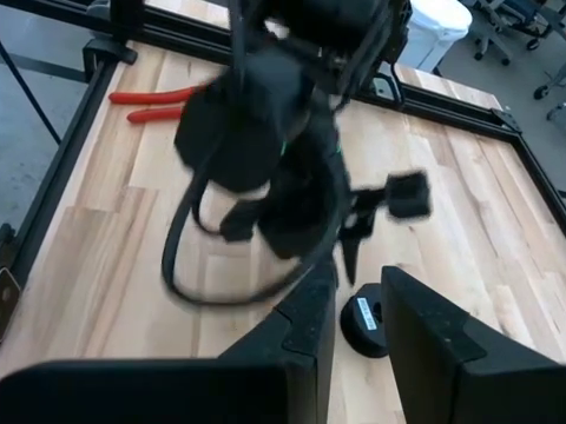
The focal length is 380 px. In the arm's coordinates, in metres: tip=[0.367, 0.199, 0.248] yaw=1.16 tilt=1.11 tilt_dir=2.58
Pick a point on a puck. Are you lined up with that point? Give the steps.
Puck: pixel (364, 326)
Where the gripper would land, going straight down: below the image
Offset right in the image: about 0.099 m
Offset up in the image: about 0.100 m
Image right, in the arm's axes = (cos(yaw), sin(yaw)) = (cos(1.16), sin(1.16)) = (0.399, 0.917)
Image up, in the arm's axes = (-sin(yaw), cos(yaw)) = (-0.917, 0.399)
Move = offset right * image right + offset up * image up = 0.099 * (0.399, 0.917) + 0.100 * (-0.917, 0.399) = (-0.052, 0.131) m
Target = tip + move = (0.367, 0.199) + (-0.052, 0.131) = (0.315, 0.330) m
Distance to move = sqrt((-0.052)^2 + 0.131^2) = 0.141 m
Lined up (within 0.02 m)? 0.141 >= 0.02, so no
